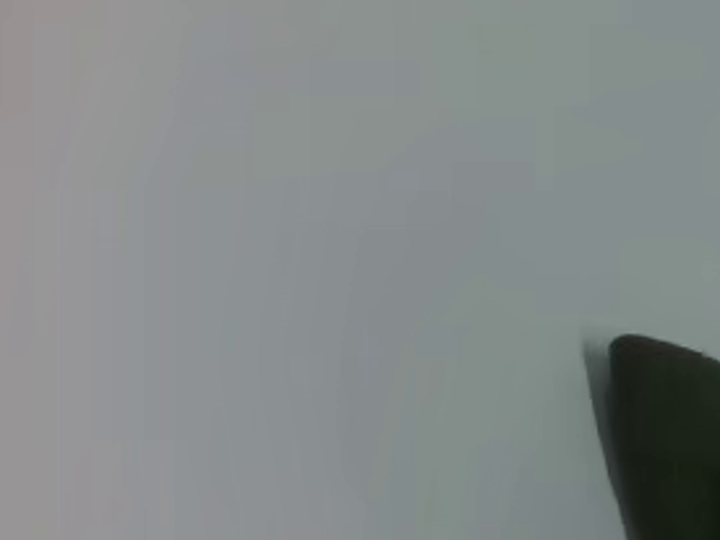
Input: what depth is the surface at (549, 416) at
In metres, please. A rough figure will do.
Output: ~0.24 m
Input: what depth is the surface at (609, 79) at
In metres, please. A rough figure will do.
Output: ~0.29 m
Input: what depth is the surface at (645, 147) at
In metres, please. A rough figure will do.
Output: ~0.29 m
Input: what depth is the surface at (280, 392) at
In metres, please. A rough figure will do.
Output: ~0.23 m
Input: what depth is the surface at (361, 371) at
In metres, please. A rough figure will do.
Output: ~0.23 m
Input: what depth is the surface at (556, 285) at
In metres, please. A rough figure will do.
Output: ~0.26 m
